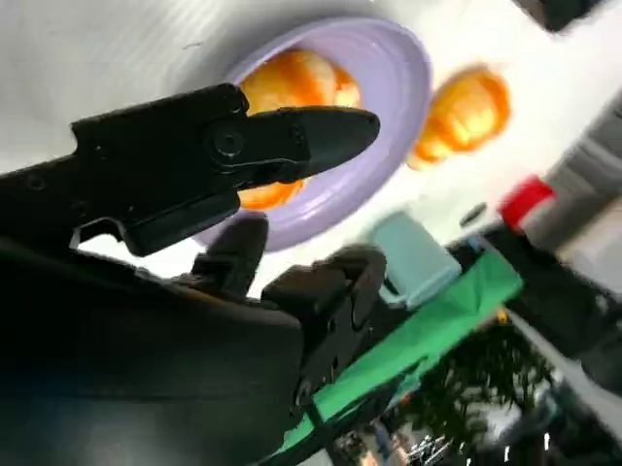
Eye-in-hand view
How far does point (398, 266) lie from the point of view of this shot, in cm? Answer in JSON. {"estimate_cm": 45.0}
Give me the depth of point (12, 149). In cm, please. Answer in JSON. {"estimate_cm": 17.5}
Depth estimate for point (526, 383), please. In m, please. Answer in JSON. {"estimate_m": 4.111}
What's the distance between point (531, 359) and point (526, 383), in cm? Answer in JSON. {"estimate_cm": 27.8}
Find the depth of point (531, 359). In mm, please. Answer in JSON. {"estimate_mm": 4085}
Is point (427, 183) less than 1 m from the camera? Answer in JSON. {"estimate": true}
